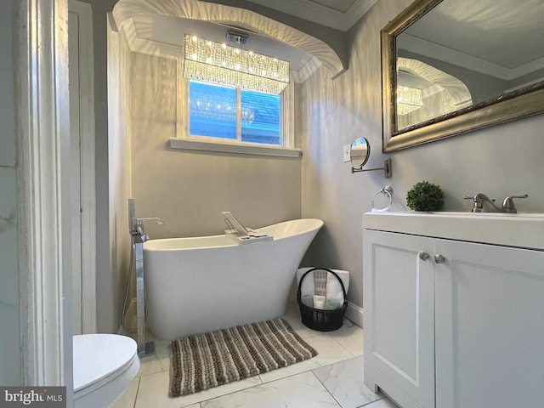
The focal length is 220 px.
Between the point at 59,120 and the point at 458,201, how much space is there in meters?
1.44

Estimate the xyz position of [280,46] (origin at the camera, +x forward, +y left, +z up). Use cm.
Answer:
(204, -7, 144)

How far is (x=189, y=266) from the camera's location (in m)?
1.39

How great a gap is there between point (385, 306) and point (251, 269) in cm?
86

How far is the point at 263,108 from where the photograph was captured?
8.08 feet

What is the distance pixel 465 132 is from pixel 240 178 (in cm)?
172

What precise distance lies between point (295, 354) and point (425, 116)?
1.52m

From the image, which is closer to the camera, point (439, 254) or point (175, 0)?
point (439, 254)

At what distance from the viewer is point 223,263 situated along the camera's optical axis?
146 cm

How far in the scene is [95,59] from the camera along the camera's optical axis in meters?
1.23

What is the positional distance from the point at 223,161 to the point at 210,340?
1.50 m

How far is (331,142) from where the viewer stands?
78.6 inches

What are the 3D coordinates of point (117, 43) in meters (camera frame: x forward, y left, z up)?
(1.50, 1.04, 1.08)

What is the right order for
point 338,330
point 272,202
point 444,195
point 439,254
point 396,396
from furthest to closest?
point 272,202 → point 338,330 → point 444,195 → point 396,396 → point 439,254

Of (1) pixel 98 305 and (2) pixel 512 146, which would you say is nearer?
(2) pixel 512 146

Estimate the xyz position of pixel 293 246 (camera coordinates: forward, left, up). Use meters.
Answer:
(1.66, -0.16, -0.31)

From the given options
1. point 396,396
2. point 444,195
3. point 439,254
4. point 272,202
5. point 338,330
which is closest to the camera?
point 439,254

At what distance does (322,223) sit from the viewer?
193 centimetres

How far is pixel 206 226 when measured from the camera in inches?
83.8

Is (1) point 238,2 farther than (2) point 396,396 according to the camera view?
Yes

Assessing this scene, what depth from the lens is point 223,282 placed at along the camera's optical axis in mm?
1483

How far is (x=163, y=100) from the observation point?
202cm

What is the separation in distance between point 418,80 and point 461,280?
1.11 meters
